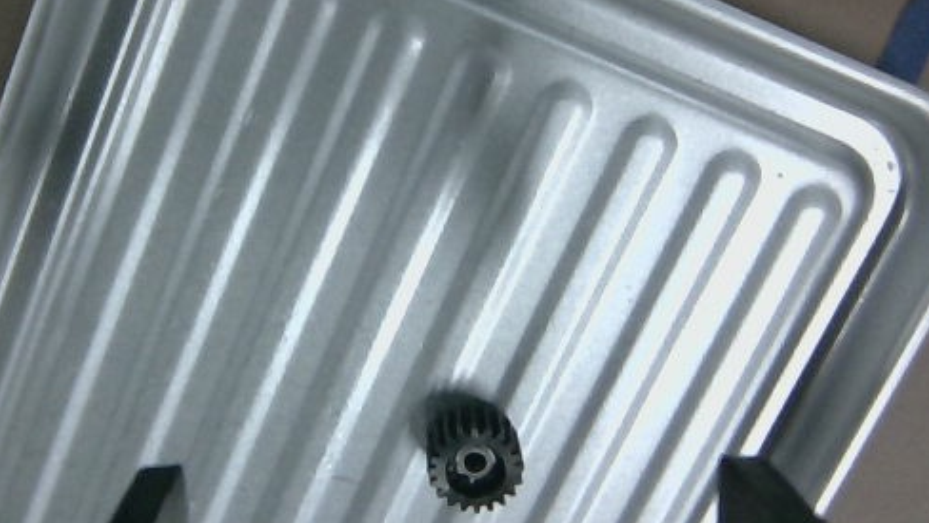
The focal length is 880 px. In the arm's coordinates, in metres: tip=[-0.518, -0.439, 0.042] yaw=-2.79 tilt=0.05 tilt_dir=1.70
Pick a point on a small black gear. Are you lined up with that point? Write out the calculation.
Small black gear: at (476, 466)
Spot straight below the gripper: (436, 393)
Error right in the picture ≈ 0.008 m
Error up in the picture ≈ -0.015 m
Picture right, in the arm's axes = (cos(yaw), sin(yaw)) = (cos(-2.79), sin(-2.79)) = (-0.939, -0.344)
Picture up, in the arm's axes = (-sin(yaw), cos(yaw)) = (0.344, -0.939)
Move = error right × picture right + error up × picture up = 0.008 × (-0.939, -0.344) + (-0.015) × (0.344, -0.939) = (-0.013, 0.011) m
New position = tip + move = (-0.518, -0.439) + (-0.013, 0.011) = (-0.531, -0.428) m
Distance to move = √((-0.013)² + 0.011²) = 0.017 m
Lined up (within 0.02 m)? 0.017 < 0.02, so yes
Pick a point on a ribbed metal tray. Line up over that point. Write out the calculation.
Ribbed metal tray: at (353, 145)
Spot straight below the gripper: (436, 393)
Error right in the picture ≈ -0.017 m
Error up in the picture ≈ 0.058 m
Picture right, in the arm's axes = (cos(yaw), sin(yaw)) = (cos(-2.79), sin(-2.79)) = (-0.939, -0.344)
Picture up, in the arm's axes = (-sin(yaw), cos(yaw)) = (0.344, -0.939)
Move = error right × picture right + error up × picture up = -0.017 × (-0.939, -0.344) + 0.058 × (0.344, -0.939) = (0.036, -0.049) m
New position = tip + move = (-0.518, -0.439) + (0.036, -0.049) = (-0.482, -0.488) m
Distance to move = √(0.036² + (-0.049)²) = 0.061 m
Lined up already (within 0.02 m)? 0.061 ≥ 0.02, so no
